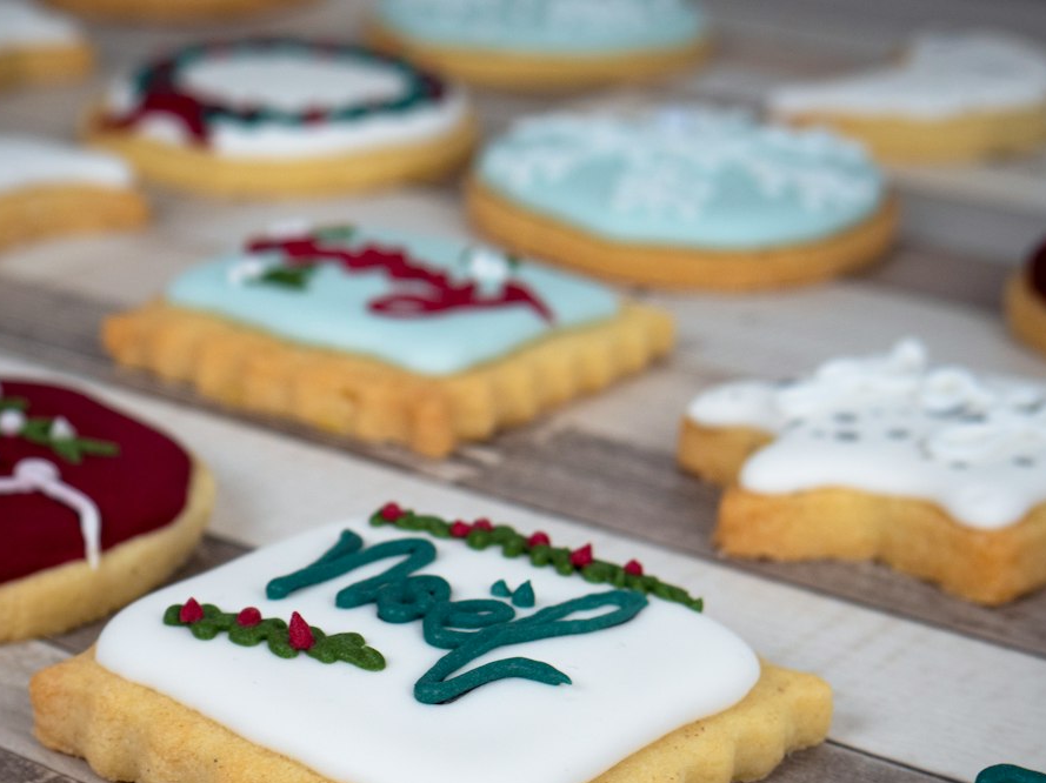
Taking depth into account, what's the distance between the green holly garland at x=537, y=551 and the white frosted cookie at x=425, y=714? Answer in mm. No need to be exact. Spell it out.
Thirty-eight millimetres
